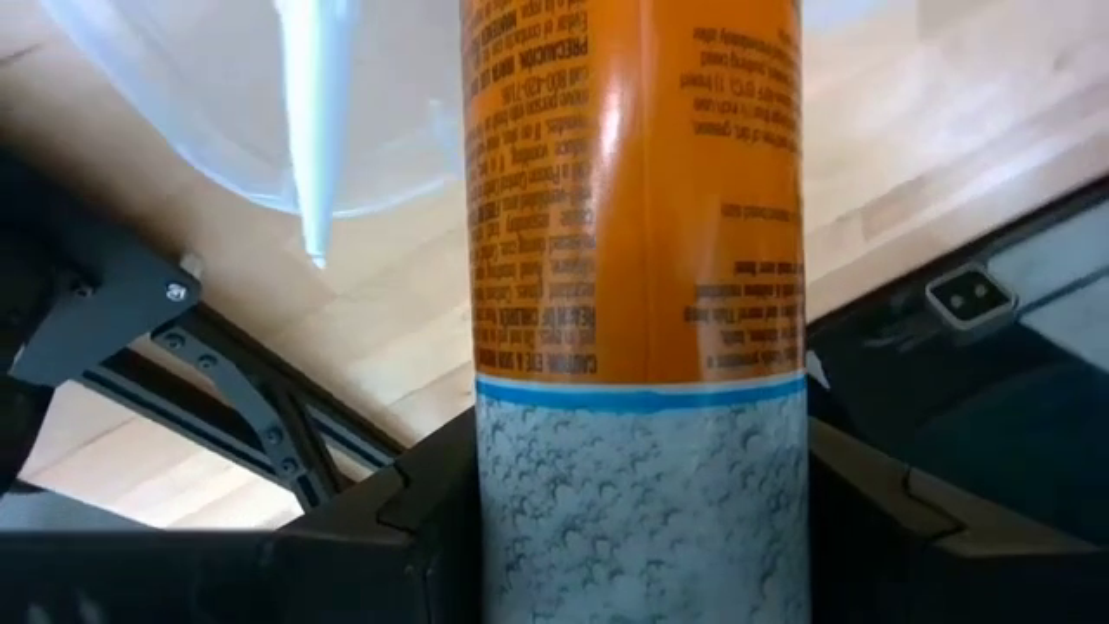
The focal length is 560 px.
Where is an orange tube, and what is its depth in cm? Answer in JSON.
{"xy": [633, 226], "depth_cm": 6.5}
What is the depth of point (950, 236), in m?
0.459
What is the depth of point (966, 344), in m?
0.430
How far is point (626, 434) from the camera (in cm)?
6.5
